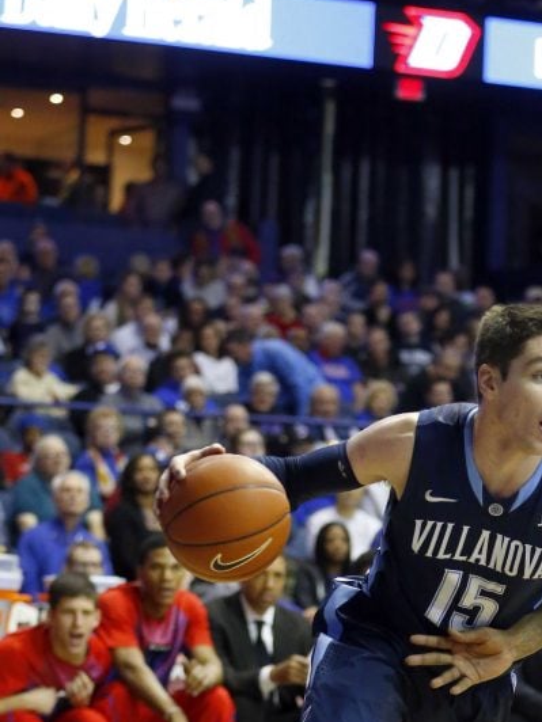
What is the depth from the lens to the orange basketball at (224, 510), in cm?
398.6
